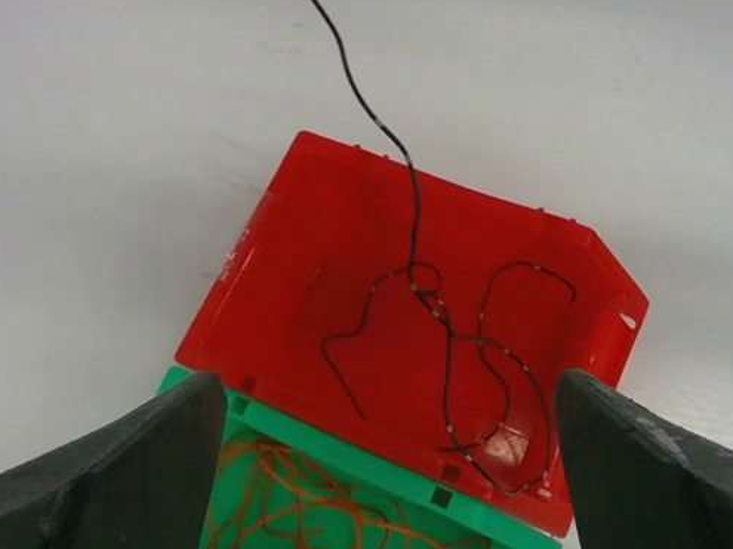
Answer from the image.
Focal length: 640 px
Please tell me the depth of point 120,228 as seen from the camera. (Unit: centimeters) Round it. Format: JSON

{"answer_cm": 38}

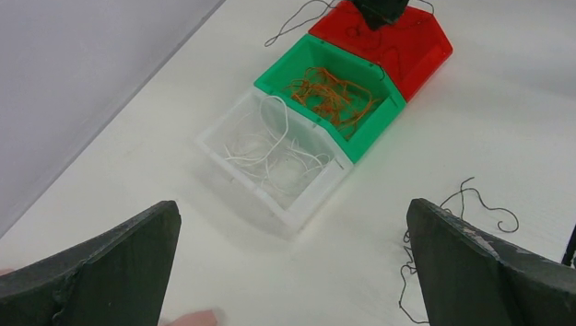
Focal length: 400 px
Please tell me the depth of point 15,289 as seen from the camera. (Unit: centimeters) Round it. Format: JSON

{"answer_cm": 7}

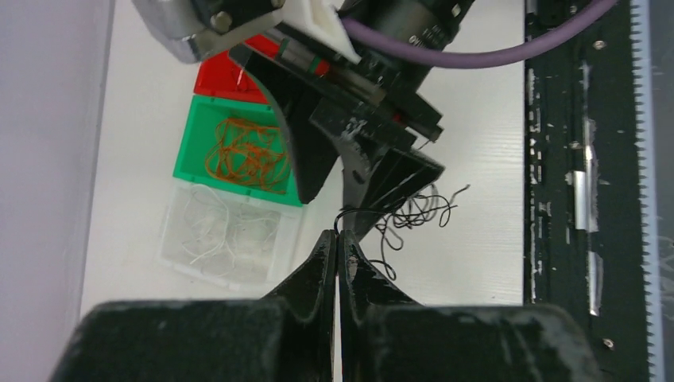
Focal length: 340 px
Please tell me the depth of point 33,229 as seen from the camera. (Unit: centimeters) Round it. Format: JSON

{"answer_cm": 55}

